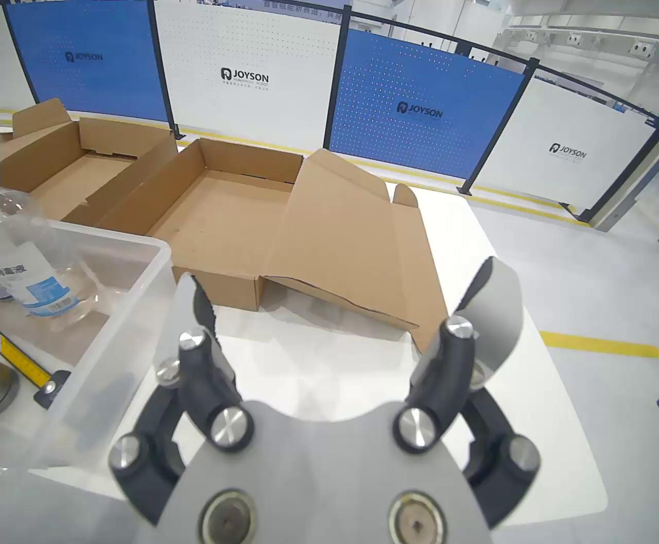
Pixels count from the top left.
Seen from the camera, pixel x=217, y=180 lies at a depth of 49.2 cm.
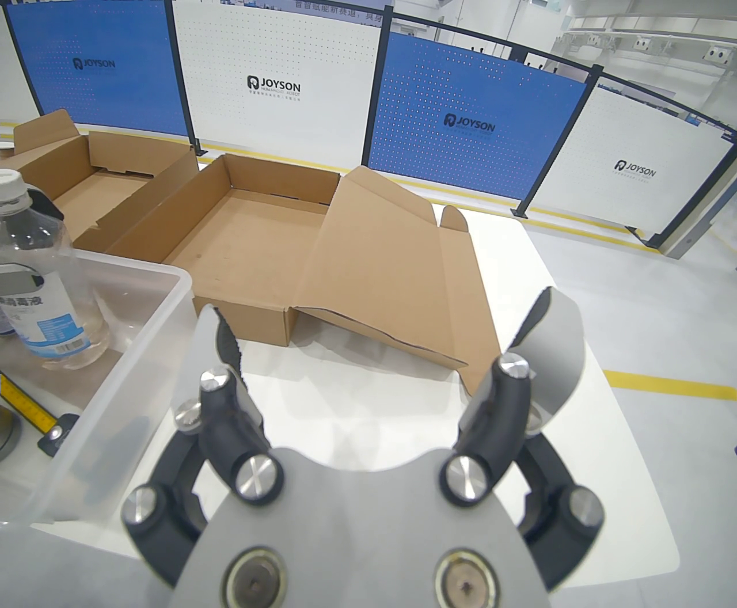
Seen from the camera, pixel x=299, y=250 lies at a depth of 42.6 cm.
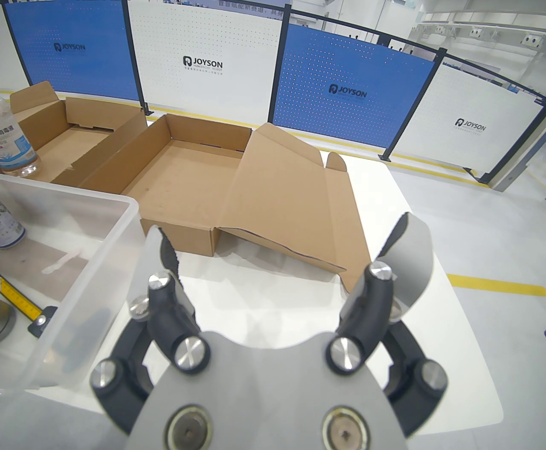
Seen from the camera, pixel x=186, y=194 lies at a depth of 39.2 cm.
